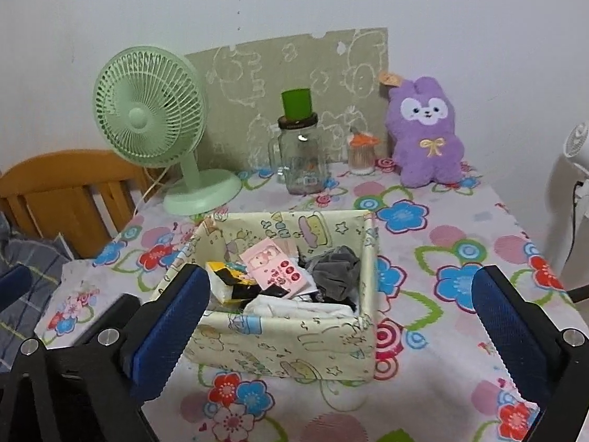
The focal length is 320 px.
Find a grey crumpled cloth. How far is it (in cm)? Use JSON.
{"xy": [335, 271], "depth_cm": 29.8}
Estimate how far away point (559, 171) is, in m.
0.742
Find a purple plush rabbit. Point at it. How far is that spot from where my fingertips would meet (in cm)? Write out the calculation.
Where the fingertips would meet: at (342, 265), depth ≈ 12.9 cm
Purple plush rabbit: at (424, 132), depth ≈ 57.0 cm
Ahead = object depth - fingertip depth = 57.0 - 12.9 = 44.1 cm
Right of the fingertips ≈ 15.3 cm
Down from the fingertips ≈ -11.7 cm
Distance = √(ahead² + right² + down²) = √(44.1² + 15.3² + (-11.7)²) = 48.1 cm
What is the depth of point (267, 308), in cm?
23.2
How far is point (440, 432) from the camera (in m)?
0.199
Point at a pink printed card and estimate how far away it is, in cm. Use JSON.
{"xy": [275, 263], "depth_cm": 30.8}
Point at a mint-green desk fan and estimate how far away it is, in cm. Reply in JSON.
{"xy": [154, 132], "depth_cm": 45.7}
